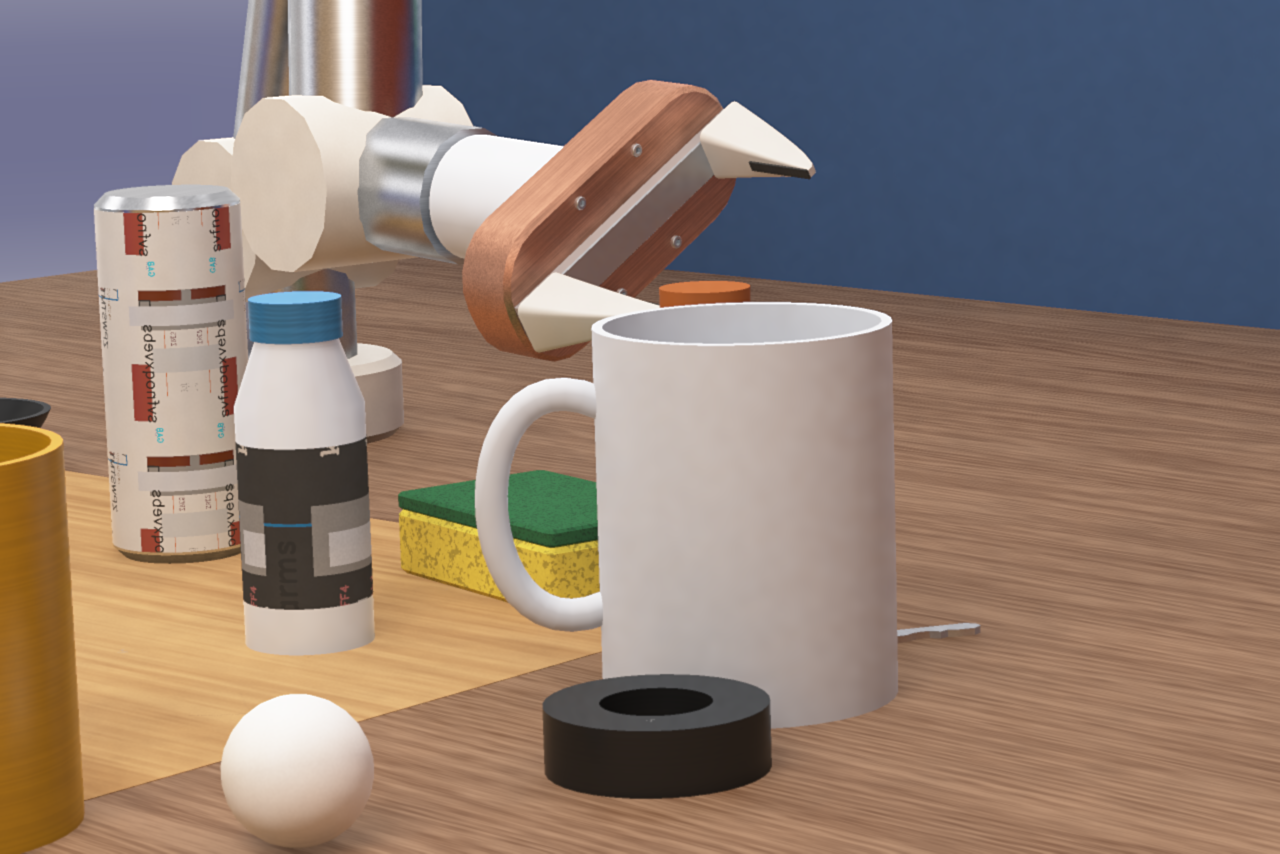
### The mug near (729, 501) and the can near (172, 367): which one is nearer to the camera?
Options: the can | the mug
the mug

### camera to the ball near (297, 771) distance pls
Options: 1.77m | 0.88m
0.88m

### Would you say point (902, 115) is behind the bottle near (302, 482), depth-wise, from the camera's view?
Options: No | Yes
Yes

